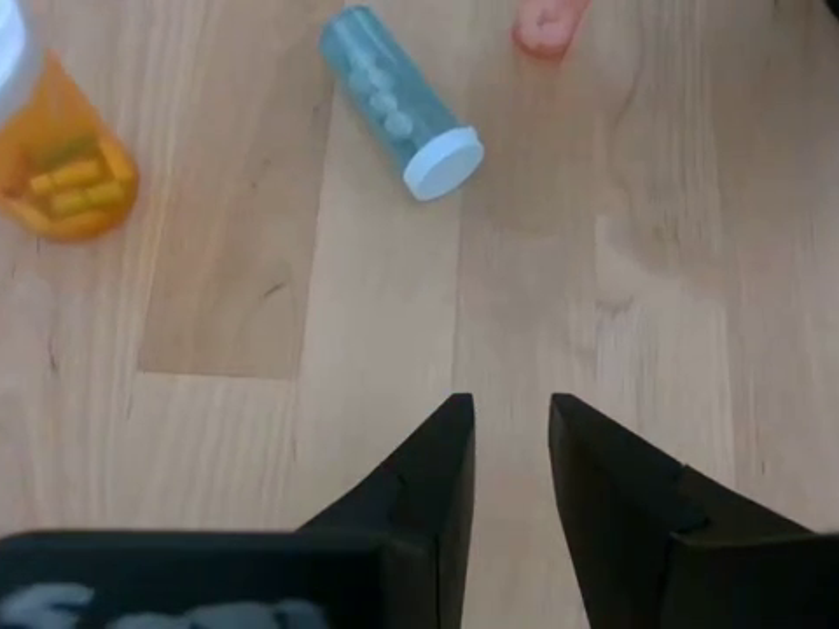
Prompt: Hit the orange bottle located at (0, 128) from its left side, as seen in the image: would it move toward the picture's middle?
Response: Yes.

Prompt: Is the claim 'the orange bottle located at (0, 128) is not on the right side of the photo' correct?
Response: Yes.

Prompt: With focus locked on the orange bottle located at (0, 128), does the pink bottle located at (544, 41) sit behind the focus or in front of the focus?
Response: Behind the focus.

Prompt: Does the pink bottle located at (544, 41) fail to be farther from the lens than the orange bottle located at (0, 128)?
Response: No.

